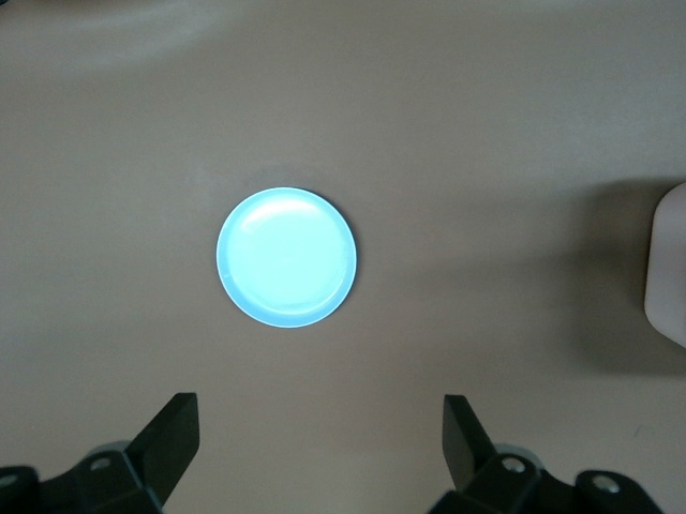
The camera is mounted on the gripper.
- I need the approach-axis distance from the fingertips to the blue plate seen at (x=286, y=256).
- 399 millimeters.
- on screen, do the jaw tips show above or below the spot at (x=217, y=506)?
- Above.
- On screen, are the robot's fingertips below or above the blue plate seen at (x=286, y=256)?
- Below.
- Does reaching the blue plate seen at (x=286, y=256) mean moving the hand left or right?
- Left.
